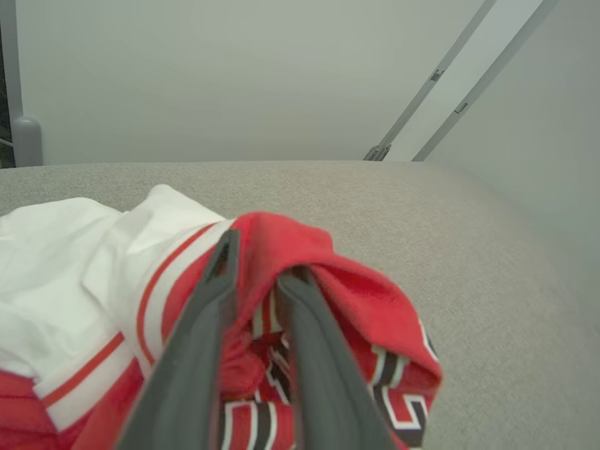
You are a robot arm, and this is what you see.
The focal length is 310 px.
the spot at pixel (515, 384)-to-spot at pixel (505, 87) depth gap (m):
0.566
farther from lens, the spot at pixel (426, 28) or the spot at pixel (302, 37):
spot at pixel (426, 28)
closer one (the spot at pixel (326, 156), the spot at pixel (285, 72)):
spot at pixel (285, 72)
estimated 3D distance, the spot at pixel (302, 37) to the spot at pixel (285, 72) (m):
0.070
